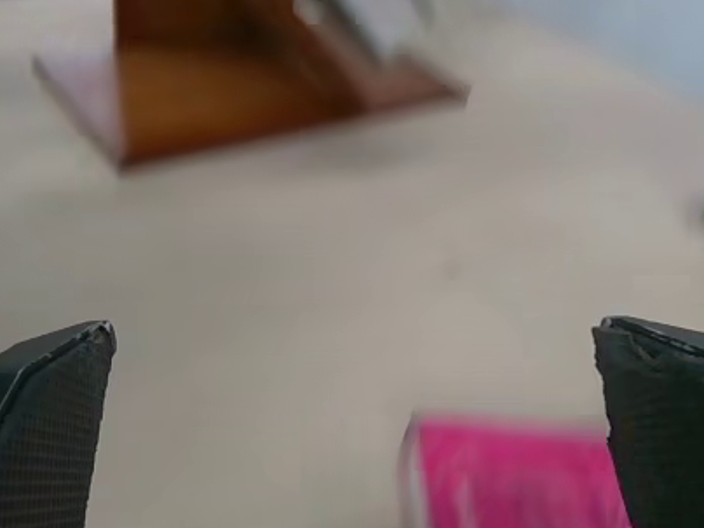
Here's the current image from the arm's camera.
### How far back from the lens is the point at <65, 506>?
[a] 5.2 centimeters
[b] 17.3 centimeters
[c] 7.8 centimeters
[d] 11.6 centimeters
c

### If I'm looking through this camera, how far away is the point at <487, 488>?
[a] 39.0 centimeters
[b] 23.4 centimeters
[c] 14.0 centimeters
b

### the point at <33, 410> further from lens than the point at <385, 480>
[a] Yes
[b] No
b

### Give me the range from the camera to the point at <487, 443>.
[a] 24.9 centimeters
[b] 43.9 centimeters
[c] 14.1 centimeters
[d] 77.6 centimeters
a

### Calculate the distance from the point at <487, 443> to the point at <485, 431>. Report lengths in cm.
0.5 centimeters

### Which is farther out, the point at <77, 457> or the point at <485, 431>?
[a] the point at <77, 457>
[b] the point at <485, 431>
b

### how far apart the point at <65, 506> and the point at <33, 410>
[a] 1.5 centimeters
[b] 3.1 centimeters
a

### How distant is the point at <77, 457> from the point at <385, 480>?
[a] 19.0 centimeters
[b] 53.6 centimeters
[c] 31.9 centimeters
a

